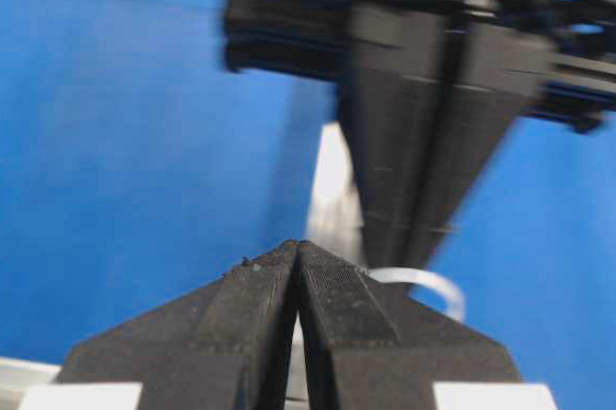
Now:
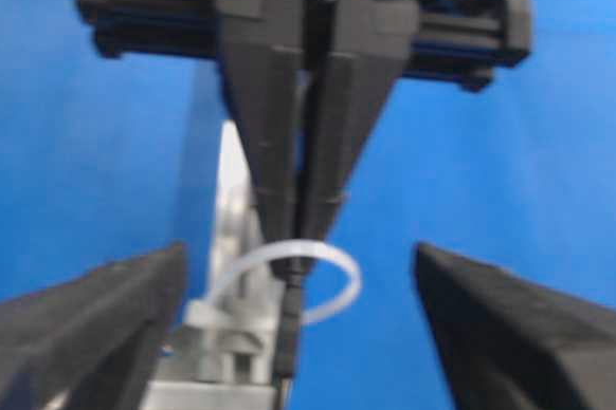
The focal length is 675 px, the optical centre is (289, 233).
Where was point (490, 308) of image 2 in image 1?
on the gripper
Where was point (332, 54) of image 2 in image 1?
[459, 87]
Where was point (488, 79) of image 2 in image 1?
[598, 122]
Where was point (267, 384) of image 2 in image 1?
hidden
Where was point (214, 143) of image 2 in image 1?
[310, 160]
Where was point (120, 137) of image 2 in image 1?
[220, 146]
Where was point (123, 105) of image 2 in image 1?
[225, 115]
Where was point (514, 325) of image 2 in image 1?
on the gripper
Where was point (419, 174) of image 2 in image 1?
[510, 212]
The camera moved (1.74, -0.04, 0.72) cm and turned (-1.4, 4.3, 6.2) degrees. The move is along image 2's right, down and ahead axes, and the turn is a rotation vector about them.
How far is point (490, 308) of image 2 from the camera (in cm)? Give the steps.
In image 1: it moves with the camera, so can't triangulate
Depth by eye ~ 10.8 cm
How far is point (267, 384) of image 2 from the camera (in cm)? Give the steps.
In image 1: hidden, so can't triangulate
Depth by eye ~ 22.9 cm
